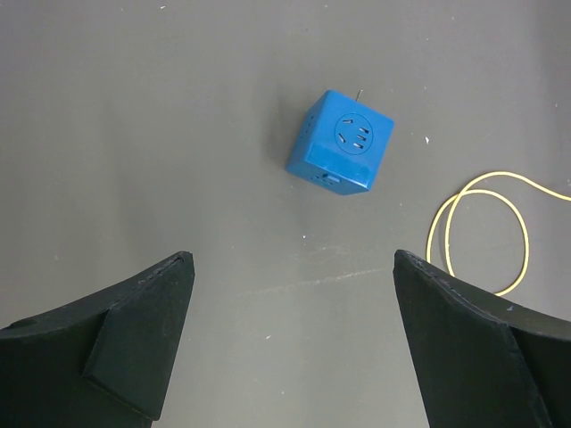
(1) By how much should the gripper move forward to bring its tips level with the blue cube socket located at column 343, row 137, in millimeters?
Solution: 128 millimeters.
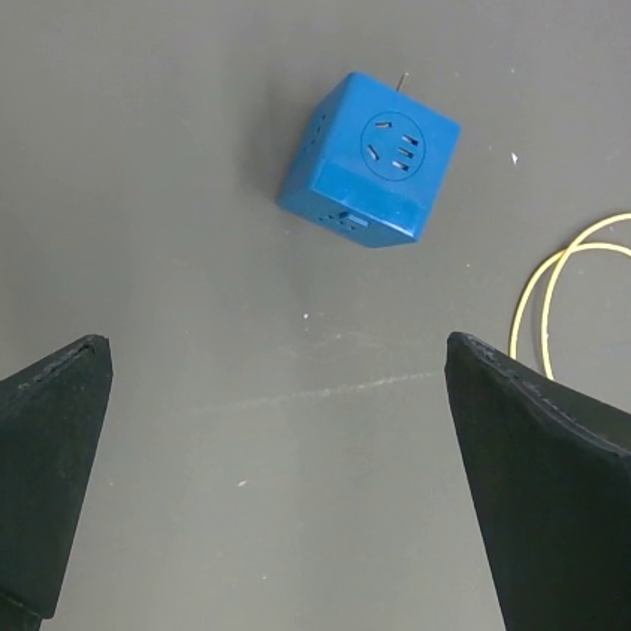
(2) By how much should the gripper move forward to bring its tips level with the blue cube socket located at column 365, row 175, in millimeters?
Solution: 118 millimeters.
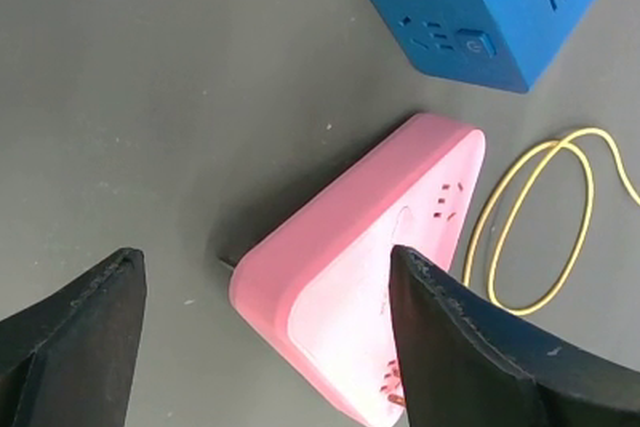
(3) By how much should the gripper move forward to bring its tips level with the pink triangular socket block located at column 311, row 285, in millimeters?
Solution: 30 millimeters.
